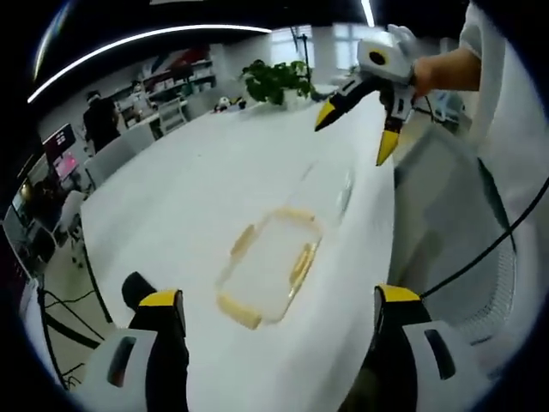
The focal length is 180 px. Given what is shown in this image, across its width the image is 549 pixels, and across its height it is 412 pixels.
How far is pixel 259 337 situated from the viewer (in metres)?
0.185

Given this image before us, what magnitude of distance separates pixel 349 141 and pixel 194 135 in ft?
2.295

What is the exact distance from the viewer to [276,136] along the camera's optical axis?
604mm

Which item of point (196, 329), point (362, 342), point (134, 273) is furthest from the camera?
point (134, 273)

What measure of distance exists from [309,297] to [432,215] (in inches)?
9.82

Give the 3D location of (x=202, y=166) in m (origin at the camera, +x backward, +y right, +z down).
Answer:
(-0.514, -0.233, -0.124)

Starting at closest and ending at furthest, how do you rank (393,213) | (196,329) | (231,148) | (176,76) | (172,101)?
(196,329) → (393,213) → (231,148) → (172,101) → (176,76)

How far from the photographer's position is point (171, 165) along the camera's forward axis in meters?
0.567

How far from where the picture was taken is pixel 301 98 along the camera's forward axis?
1025 millimetres

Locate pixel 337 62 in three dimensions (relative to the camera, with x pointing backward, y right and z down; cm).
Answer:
(-352.6, 155.4, -382.8)

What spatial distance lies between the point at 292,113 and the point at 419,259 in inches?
32.22

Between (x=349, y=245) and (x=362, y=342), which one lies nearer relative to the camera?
(x=362, y=342)

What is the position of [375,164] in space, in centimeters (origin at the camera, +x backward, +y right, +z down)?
(-43.2, 25.8, -11.3)

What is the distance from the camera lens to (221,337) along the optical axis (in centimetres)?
18.5

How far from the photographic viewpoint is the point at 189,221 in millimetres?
346

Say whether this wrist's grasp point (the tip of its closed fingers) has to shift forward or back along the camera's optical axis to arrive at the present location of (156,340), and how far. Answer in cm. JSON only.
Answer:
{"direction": "back", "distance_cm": 7.7}

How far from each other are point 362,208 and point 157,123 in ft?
10.282

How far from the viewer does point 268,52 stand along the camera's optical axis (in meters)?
4.152

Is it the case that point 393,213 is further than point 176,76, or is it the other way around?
point 176,76

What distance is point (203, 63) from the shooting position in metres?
3.876

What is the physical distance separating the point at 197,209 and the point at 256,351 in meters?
0.303

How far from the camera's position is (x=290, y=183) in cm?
40.2

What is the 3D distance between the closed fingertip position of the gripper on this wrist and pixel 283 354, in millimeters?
135

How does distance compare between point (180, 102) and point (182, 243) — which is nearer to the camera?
point (182, 243)

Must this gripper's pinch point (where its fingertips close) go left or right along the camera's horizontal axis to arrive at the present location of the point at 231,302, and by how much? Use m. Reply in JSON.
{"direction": "left", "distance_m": 0.064}

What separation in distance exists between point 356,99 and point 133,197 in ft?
2.111

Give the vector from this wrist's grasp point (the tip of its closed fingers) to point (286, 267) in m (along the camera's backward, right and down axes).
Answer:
(-0.132, 0.013, 0.039)
